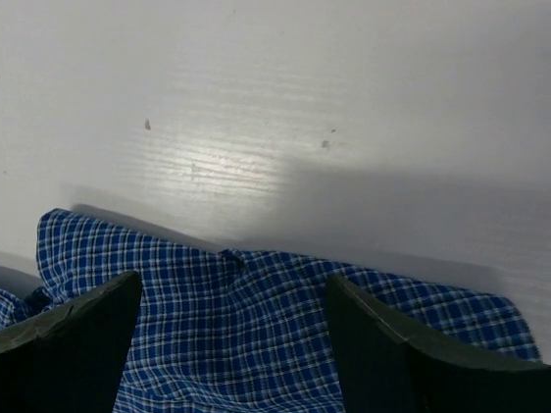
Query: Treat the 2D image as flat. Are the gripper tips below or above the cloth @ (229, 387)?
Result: above
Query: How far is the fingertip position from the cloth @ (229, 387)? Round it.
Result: 5 centimeters
